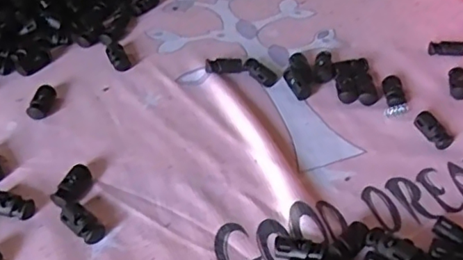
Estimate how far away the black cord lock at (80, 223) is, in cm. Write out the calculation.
Opposite edges: (65, 205), (101, 239)
True span ≈ 2.8 cm
Span in the image = √((101 - 65)² + (239 - 205)²) = 50 px
Focal length ≈ 530 px
Distance = focal length · true span / span in the image = 530 · 2.8 / 50 = 29.7 cm
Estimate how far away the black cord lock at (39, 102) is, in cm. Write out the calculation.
Opposite edges: (51, 85), (33, 119)
True span ≈ 2.6 cm
Span in the image = √((51 - 33)² + (119 - 85)²) = 38 px
Distance = focal length · true span / span in the image = 530 · 2.6 / 38 = 36.3 cm
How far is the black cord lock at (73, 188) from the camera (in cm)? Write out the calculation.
Opposite edges: (88, 167), (58, 206)
True span ≈ 2.9 cm
Span in the image = √((88 - 58)² + (206 - 167)²) = 49 px
Distance = focal length · true span / span in the image = 530 · 2.9 / 49 = 31.4 cm
